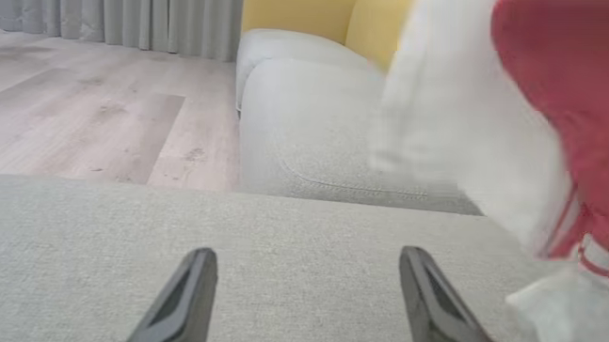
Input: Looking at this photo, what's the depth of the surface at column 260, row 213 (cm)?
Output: Around 41.8 centimetres.
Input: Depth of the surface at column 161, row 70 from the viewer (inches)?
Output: Its depth is about 113.0 inches.
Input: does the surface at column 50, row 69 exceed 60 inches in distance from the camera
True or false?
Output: True.
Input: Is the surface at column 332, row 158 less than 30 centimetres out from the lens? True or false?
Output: False.
